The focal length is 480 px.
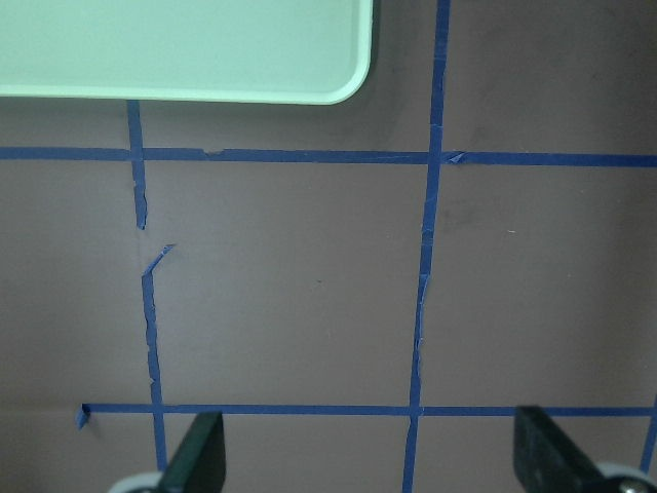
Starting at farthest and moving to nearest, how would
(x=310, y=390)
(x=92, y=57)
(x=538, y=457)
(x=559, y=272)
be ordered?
(x=310, y=390), (x=559, y=272), (x=92, y=57), (x=538, y=457)

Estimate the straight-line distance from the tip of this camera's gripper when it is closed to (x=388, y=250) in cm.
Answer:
26.4

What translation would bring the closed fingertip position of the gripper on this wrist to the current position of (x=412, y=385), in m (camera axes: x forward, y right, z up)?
(0.293, 0.066, -0.073)

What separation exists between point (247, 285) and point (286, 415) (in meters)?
0.137

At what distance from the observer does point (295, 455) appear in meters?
0.472

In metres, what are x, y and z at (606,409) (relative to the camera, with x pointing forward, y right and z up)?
(0.464, 0.270, -0.157)

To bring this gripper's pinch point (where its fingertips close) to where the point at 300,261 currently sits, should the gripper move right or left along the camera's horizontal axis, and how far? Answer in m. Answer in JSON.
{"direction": "left", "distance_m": 0.038}

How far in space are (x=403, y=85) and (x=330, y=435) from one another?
33.1 centimetres

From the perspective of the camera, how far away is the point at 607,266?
1.390 ft

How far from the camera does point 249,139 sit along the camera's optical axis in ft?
1.272

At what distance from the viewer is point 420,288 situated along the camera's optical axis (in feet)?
1.398

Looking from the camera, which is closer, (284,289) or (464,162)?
(464,162)

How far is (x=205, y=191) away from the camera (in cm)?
39.9

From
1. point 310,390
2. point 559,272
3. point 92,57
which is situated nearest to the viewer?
point 92,57

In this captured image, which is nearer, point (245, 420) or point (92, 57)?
point (92, 57)

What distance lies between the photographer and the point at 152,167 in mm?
393

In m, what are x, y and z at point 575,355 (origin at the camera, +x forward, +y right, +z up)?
(0.448, 0.231, -0.101)

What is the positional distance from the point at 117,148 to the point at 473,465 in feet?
1.467

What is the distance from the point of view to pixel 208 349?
1.440ft

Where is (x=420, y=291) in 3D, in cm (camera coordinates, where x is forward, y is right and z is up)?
(42.7, 8.1, -3.8)

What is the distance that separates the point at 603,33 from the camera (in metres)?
0.371

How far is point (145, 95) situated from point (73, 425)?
0.322 m

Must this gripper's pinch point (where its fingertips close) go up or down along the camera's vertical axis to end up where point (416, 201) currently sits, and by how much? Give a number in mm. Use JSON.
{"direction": "up", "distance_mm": 97}

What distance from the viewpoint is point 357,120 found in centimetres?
38.6

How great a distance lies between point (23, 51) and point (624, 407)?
2.021 ft

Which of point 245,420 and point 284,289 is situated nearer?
point 284,289

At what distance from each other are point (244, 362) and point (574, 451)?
0.359 metres
